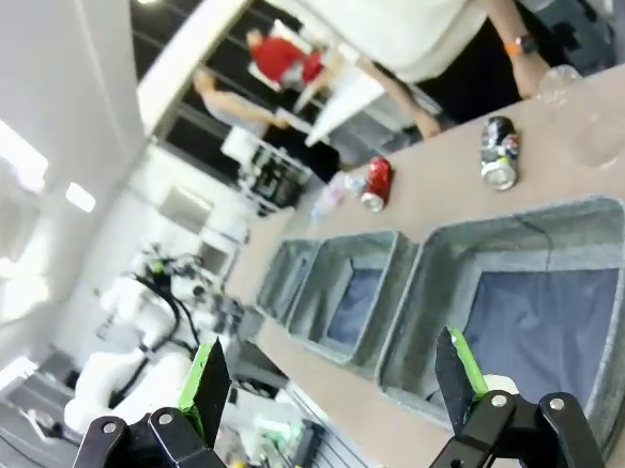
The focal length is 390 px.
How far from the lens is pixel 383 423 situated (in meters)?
0.505

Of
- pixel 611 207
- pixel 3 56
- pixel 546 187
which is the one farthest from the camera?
pixel 3 56

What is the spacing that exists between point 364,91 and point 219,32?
388.6cm

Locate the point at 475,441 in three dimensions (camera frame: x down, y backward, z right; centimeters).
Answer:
(4.9, -7.7, 3.8)

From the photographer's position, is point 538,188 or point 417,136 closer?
point 538,188

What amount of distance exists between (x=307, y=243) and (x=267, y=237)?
4.503 ft

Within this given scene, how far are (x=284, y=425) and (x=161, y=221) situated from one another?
560.7 cm

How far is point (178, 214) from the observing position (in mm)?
6204

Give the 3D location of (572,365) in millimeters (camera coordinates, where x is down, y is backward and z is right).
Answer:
(122, -295, 243)

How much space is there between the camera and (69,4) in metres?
1.863

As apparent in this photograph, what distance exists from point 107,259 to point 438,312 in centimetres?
614.7

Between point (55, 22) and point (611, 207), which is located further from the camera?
point (55, 22)

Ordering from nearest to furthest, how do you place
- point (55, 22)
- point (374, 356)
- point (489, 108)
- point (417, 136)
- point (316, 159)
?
point (374, 356)
point (489, 108)
point (55, 22)
point (417, 136)
point (316, 159)

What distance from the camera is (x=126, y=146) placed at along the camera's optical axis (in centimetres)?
506.5

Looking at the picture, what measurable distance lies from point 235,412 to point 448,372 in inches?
38.51

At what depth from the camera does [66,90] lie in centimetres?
253.4

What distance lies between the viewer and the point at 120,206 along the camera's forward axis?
5.767m

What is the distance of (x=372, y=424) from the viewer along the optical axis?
522 mm

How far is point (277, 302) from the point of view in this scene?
114.0 centimetres

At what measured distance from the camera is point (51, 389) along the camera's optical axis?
383.3cm

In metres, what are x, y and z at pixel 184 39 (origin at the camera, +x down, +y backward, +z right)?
(-2.906, -5.116, -1.885)

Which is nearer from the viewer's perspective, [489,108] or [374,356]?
[374,356]

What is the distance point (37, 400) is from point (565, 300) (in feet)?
16.601
